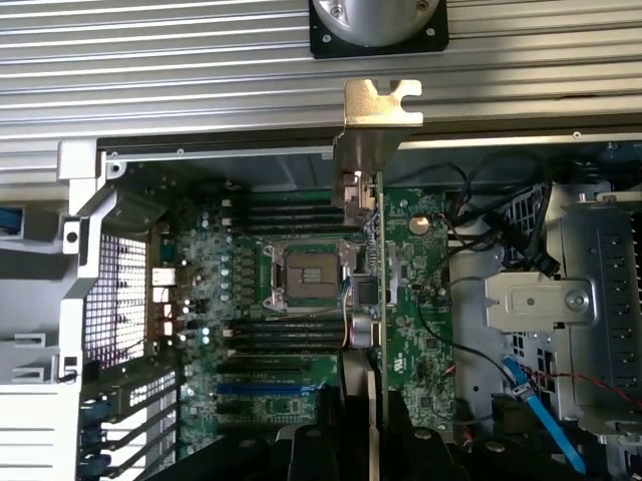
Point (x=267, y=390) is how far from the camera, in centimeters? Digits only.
40.1

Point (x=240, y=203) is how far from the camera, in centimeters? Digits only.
42.6

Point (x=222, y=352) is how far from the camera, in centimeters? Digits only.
41.7

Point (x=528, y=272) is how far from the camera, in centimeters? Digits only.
32.4

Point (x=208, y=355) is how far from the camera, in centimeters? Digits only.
41.8

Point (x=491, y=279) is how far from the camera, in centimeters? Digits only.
32.5

